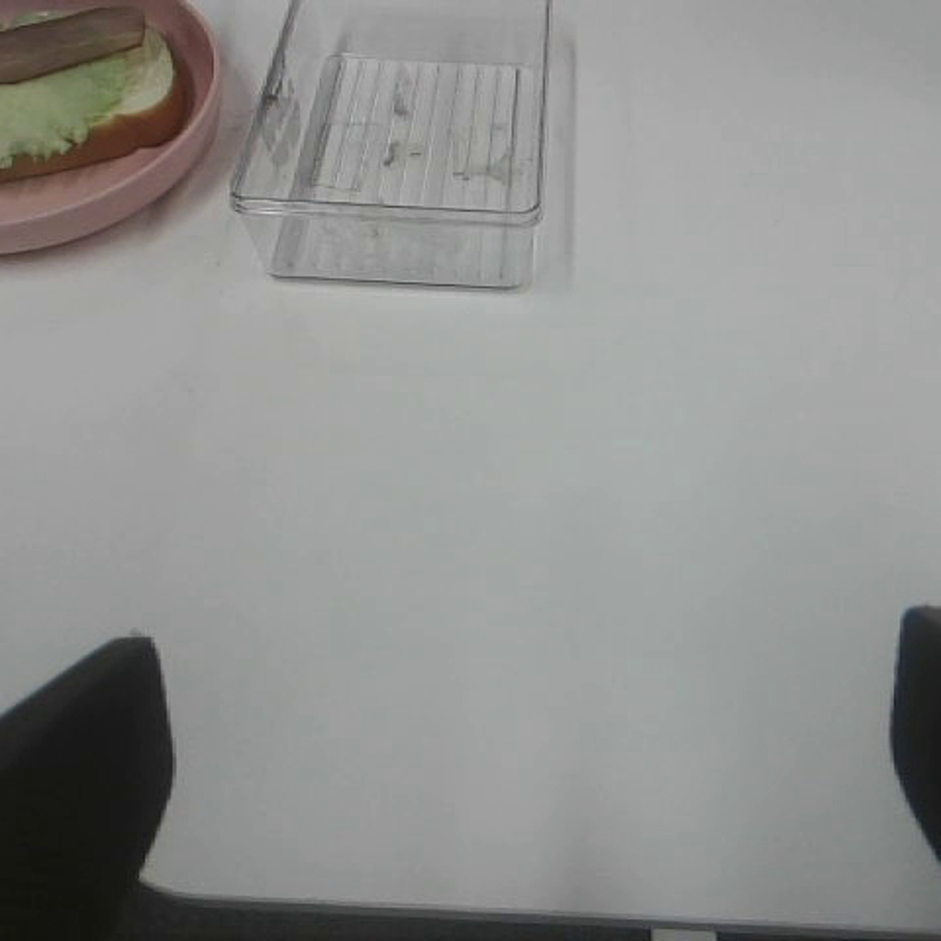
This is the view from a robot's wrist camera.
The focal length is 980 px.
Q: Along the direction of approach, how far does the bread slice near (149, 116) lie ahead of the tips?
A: Around 16.2in
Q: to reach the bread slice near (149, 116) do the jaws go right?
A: Nope
